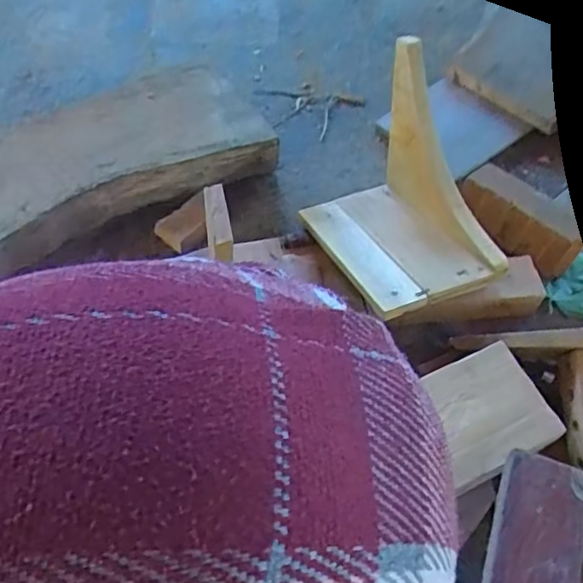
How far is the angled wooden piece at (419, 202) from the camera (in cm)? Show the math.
Endpoints: (397, 38), (492, 279)
Real size ≈ 29.1 cm
Size in the image = √((492 − 397)² + (279 − 38)²) = 259 px
Focal length ≈ 580 px
Distance from the camera = focal length × real size ÷ size in the image = 580 × 29.1 ÷ 259 = 65.2 cm
